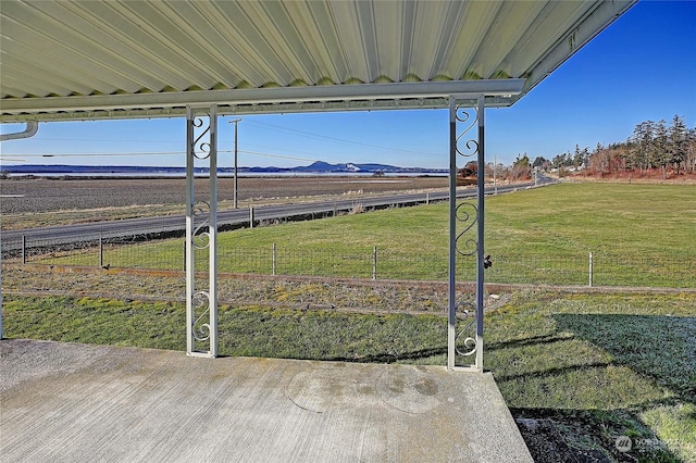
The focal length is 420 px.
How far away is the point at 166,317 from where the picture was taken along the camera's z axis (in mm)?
4262

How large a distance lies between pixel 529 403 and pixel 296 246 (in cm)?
695

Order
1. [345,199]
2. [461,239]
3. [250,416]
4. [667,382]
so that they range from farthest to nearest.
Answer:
1. [345,199]
2. [667,382]
3. [461,239]
4. [250,416]

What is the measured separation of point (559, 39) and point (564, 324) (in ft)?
11.0

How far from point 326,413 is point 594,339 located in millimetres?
3023

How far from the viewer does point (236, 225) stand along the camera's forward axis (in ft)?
38.7

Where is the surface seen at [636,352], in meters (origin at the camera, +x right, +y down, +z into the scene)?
(2.40, 1.01, 3.48)

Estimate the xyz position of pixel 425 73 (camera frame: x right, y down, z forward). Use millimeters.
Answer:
(361, -736, 1946)

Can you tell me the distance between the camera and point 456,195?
229 cm

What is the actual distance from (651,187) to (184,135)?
56.9 ft

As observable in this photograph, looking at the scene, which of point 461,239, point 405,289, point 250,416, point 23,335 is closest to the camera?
point 250,416

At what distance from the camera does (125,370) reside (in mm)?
2215

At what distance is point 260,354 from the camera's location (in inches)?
138

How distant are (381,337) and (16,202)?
2142 cm

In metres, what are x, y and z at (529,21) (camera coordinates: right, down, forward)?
(0.59, -0.68, 1.35)

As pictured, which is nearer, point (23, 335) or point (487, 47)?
point (487, 47)

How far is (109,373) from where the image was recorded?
2.17 m

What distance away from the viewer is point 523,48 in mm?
1634

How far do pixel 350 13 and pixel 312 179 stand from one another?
45.5 metres

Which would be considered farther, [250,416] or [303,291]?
[303,291]

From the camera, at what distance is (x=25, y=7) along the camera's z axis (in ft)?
4.01

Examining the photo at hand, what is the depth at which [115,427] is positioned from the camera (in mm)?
1672
